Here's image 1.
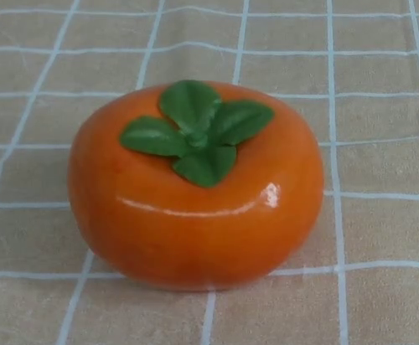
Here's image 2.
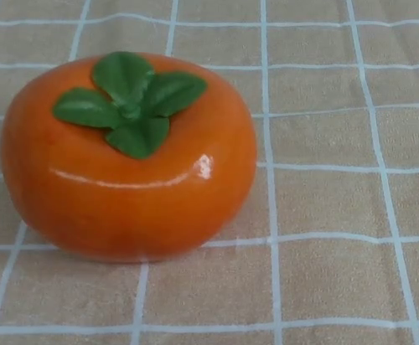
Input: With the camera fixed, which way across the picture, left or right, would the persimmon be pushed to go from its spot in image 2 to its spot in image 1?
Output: Right
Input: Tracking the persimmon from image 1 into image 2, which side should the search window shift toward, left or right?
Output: Left
